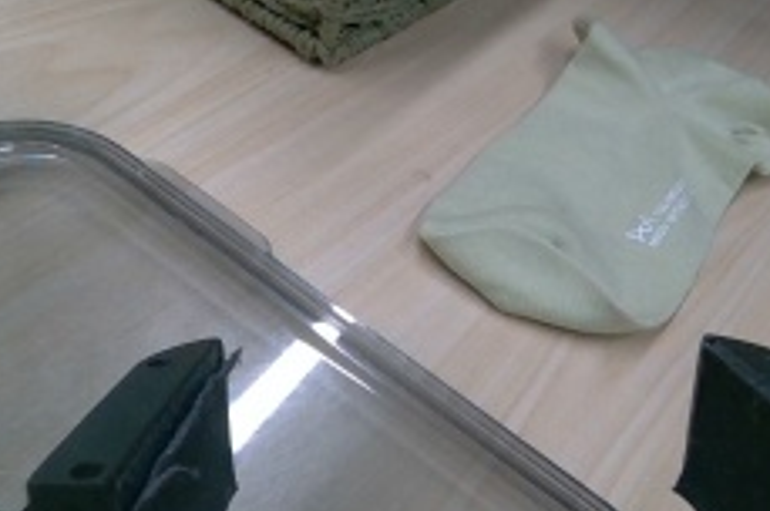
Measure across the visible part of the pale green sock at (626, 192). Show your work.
True span ≈ 7.8 cm
Opposite edges: (528, 112), (705, 257)
Span in pixels = √((705 - 528)² + (257 - 112)²) = 229 px
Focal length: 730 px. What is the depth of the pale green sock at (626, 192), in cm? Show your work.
Depth = focal length × true span / span in pixels = 730 × 7.8 / 229 = 24.9 cm
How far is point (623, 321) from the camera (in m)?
0.20
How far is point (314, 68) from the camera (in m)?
0.24
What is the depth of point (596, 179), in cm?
24.2
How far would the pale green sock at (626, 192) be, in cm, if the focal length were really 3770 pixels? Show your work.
Depth = focal length × true span / span in pixels = 3770 × 7.8 / 229 = 128.4 cm
